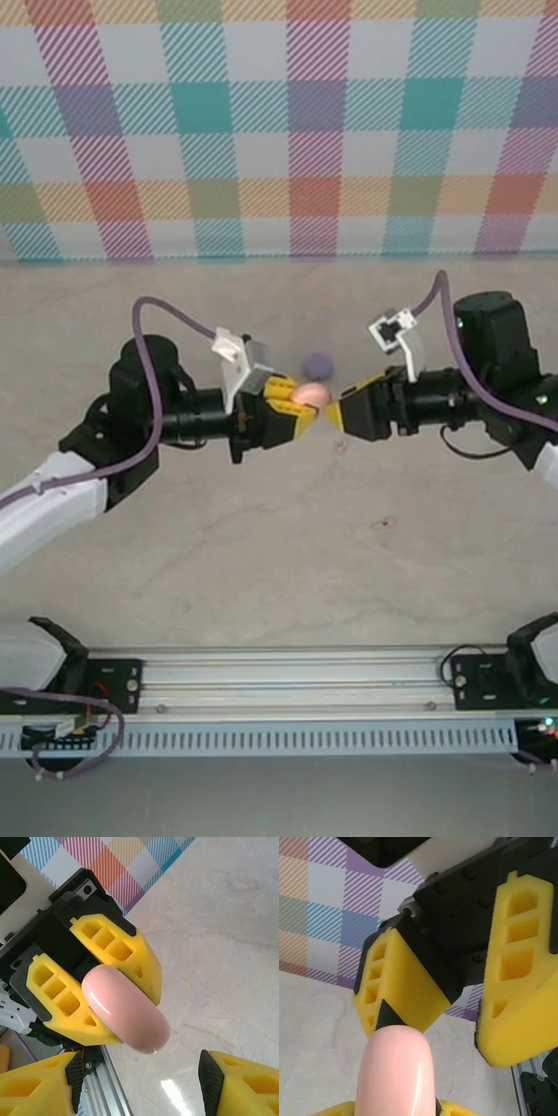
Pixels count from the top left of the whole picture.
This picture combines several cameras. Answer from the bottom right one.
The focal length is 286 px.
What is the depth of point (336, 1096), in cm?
43.1
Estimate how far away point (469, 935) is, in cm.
15.3
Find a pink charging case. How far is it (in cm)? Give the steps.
Location: (393, 1091)
Edges: (355, 1104), (436, 1107)
Span in pixels = sqrt((436 - 355)^2 + (1107 - 1104)^2) = 81 px
True span ≈ 1.9 cm
Distance from the camera = focal length * true span / span in pixels = 286 * 1.9 / 81 = 6.7 cm
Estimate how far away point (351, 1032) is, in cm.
56.2
